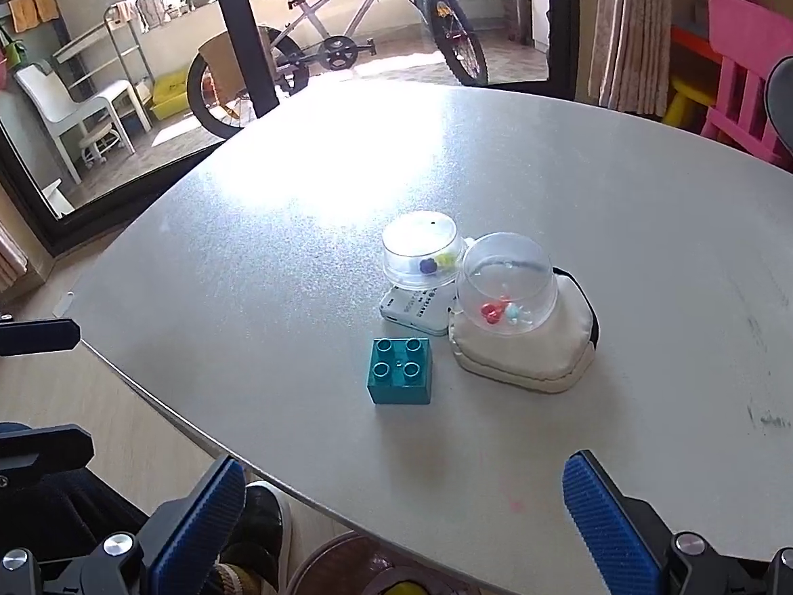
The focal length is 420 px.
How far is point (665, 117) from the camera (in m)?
1.05
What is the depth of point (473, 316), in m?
0.23
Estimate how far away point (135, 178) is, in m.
1.25
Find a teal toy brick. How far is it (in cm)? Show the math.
Position in the image: (399, 369)
Opposite edges: (399, 339), (399, 403)
Size in the image = 403 − 339 = 64 px
True size ≈ 3.5 cm
Distance from the camera = focal length × true size / size in the image = 420 × 3.5 / 64 = 23.0 cm
